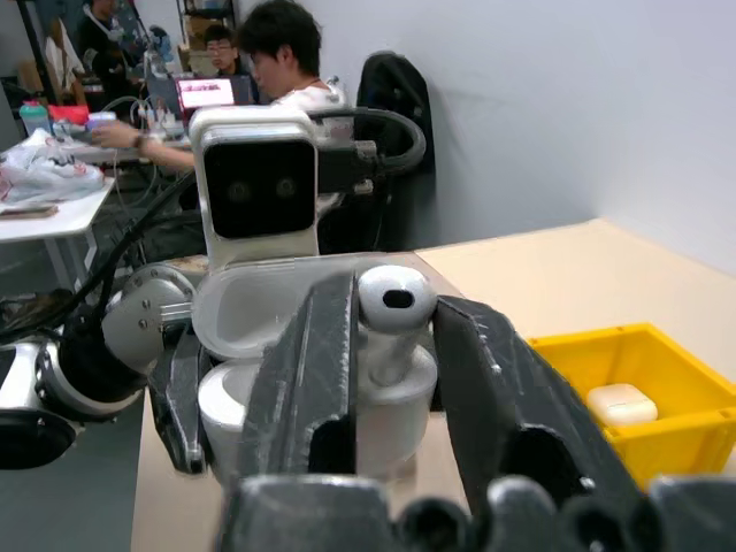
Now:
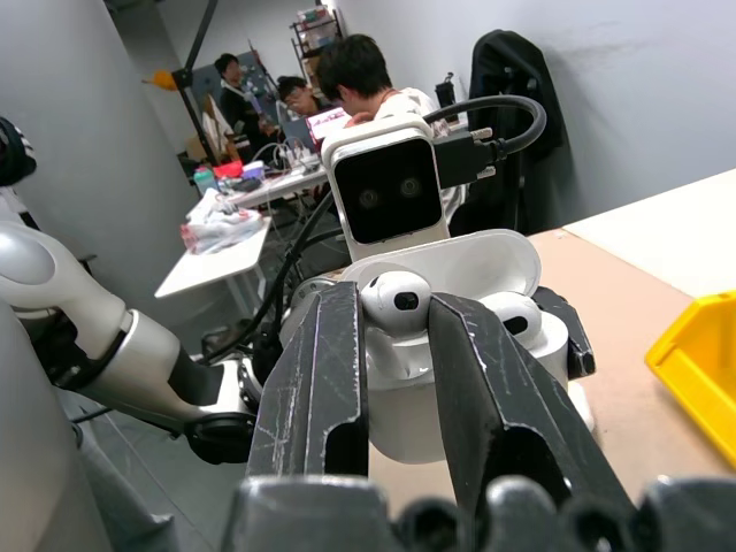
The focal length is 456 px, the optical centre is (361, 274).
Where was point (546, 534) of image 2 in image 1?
on the gripper
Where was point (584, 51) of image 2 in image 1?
[459, 92]
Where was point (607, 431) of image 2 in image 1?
[433, 457]
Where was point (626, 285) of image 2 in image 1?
hidden
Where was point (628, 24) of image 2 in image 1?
[497, 80]
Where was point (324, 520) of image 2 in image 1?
on the gripper
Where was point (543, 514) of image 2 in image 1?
on the gripper
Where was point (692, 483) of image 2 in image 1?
on the gripper
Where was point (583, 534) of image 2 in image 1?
on the gripper
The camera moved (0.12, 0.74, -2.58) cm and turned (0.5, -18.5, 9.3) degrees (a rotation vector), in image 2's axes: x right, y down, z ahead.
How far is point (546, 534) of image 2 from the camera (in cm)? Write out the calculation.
Match in image 1: it moves with the camera, so can't triangulate
Estimated depth ≈ 4.7 cm
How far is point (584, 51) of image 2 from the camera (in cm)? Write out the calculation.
Match in image 1: (459, 92)
Lens distortion: small
With the camera's turn undone = (459, 92) rotated by (-0.5, 18.5, -9.3) degrees = (593, 47)
Disparity in x = 593 - 584 = 9 px, too small to triangulate
Estimated depth ≈ 106.1 cm
